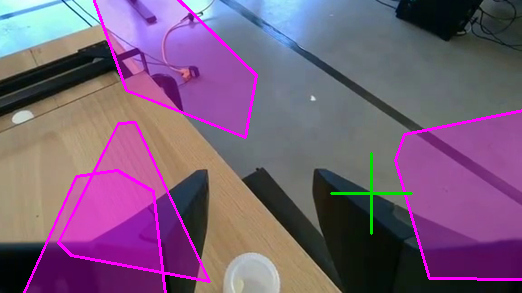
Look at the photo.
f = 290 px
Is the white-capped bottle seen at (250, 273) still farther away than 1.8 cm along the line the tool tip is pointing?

Yes

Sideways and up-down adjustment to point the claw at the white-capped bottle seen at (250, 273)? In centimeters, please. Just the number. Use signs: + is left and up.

[0.3, -8.1]

